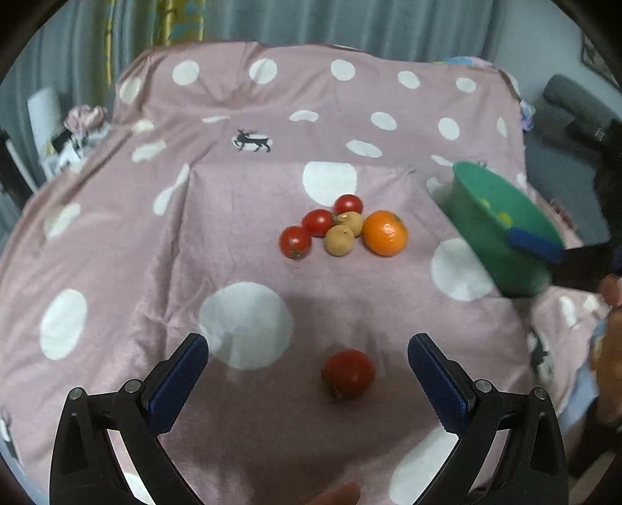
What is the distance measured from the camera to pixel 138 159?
0.282 meters

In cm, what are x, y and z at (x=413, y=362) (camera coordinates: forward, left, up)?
(9.9, -5.0, -4.7)

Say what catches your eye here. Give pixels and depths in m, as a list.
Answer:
- mandarin (385, 232): 0.197 m
- pink polka-dot bedspread (116, 241): 0.184 m

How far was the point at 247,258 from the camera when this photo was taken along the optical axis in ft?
0.644

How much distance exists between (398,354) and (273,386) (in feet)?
0.293

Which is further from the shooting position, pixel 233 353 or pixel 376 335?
pixel 376 335

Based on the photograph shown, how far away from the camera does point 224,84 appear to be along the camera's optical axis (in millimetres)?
406

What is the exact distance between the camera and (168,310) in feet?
0.445

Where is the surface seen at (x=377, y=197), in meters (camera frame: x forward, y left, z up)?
(0.267, -0.080, 0.078)

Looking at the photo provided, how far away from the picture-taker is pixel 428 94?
47.4cm

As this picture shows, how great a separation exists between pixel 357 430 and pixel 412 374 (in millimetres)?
56

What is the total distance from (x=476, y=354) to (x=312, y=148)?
356mm

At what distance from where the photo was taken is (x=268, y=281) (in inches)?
7.25

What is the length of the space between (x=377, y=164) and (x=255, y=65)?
0.378m

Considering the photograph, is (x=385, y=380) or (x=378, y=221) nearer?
(x=385, y=380)

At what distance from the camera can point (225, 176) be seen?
234 millimetres

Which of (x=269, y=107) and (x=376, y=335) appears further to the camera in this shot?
(x=269, y=107)

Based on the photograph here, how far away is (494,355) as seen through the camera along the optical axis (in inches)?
5.60
